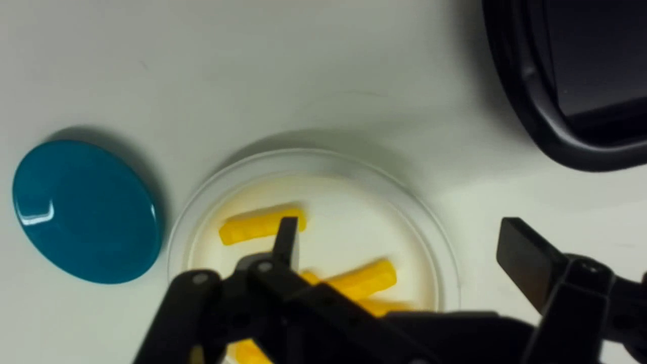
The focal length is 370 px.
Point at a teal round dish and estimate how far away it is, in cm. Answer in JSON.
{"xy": [86, 212], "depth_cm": 23.6}
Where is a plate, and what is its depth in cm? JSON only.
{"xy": [349, 212], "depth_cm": 21.8}
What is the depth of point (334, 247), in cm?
22.7
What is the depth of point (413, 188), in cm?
20.9
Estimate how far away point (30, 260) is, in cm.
25.8
